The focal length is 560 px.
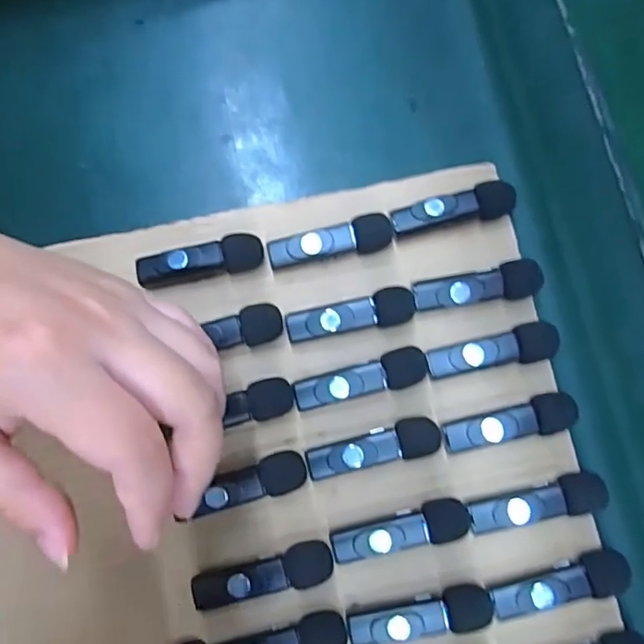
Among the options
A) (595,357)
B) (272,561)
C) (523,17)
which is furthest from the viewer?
(523,17)

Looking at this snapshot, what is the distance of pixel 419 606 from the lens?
0.252 metres

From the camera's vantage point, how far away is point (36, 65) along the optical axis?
321 mm

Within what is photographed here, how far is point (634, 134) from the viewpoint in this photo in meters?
0.866

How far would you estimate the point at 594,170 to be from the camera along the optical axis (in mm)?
320

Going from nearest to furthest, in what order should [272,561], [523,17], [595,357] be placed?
[272,561], [595,357], [523,17]

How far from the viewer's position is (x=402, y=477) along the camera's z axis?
0.911ft

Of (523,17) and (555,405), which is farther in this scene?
(523,17)

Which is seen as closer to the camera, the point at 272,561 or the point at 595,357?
the point at 272,561

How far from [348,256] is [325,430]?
0.091 meters

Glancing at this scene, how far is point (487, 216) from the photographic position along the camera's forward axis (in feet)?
0.958

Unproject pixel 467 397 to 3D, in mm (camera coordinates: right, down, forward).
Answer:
(73, 38, 282)

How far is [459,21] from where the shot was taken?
12.45 inches

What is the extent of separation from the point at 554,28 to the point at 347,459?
0.276 meters

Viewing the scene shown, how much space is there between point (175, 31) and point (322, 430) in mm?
246

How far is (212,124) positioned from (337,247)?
10.7cm

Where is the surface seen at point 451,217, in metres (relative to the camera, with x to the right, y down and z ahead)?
(0.066, -0.053, 0.283)

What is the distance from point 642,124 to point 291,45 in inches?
29.35

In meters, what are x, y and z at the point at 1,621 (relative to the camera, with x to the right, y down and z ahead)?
(-0.146, 0.137, 0.254)

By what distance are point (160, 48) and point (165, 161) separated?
0.071 m

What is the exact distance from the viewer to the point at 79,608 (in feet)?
0.855

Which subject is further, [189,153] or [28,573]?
[189,153]

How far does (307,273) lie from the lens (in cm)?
29.5
